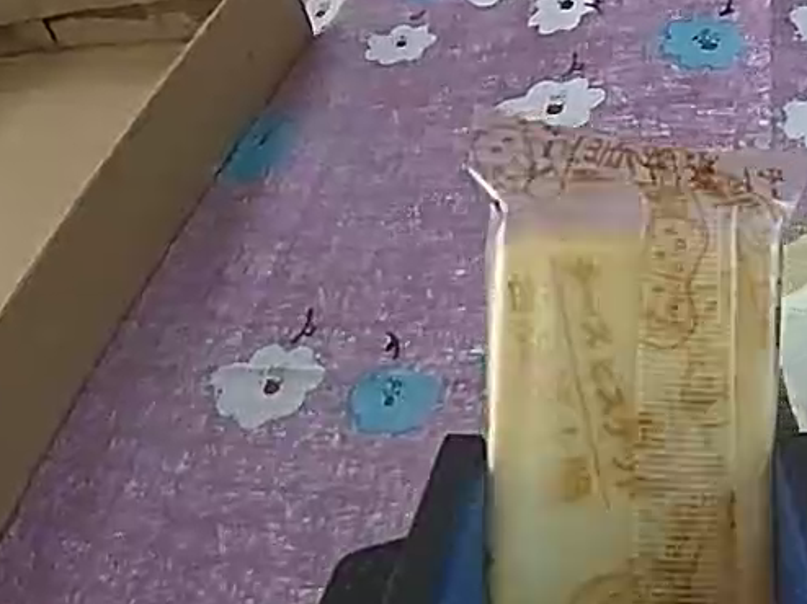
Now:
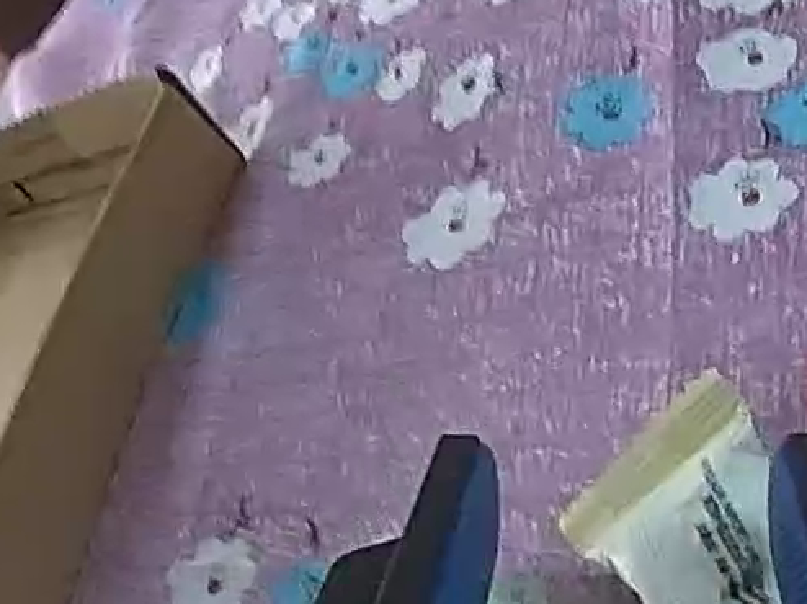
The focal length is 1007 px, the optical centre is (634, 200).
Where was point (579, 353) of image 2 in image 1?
hidden
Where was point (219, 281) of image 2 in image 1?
[284, 131]
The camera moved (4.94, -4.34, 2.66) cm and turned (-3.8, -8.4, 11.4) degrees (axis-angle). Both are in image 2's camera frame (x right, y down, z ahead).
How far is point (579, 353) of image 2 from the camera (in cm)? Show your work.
Match in image 1: hidden, so can't triangulate
Depth: about 18.3 cm
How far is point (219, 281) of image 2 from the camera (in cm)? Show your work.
Match in image 1: (284, 131)
Lens distortion: too large to triangulate
Depth: about 25.2 cm
